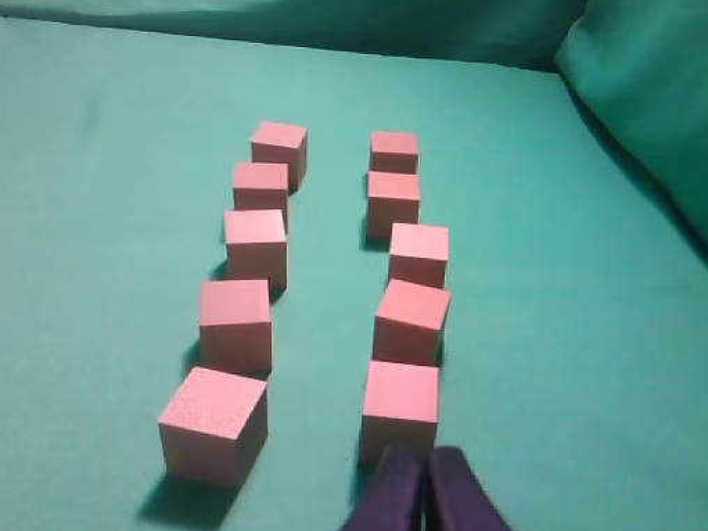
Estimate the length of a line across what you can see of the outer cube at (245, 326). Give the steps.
Real size ≈ 3.0 cm
Edge pixels: (200, 326), (272, 326)
Size in pixels = 272 − 200 = 72 px
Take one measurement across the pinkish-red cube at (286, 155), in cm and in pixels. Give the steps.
Real size ≈ 3.4 cm
Edge pixels: (252, 155), (306, 155)
Size in pixels = 306 − 252 = 54 px
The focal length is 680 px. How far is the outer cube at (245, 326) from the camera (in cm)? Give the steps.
Depth = focal length × real size ÷ size in pixels = 680 × 3.0 ÷ 72 = 28.3 cm
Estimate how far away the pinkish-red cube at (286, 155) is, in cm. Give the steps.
Depth = focal length × real size ÷ size in pixels = 680 × 3.4 ÷ 54 = 42.8 cm
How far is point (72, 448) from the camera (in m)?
0.26
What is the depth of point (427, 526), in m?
0.10
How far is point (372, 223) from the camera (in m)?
0.41
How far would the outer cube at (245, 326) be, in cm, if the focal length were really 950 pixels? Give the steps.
Depth = focal length × real size ÷ size in pixels = 950 × 3.0 ÷ 72 = 39.6 cm
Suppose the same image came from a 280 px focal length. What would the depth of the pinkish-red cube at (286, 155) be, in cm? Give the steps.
Depth = focal length × real size ÷ size in pixels = 280 × 3.4 ÷ 54 = 17.6 cm
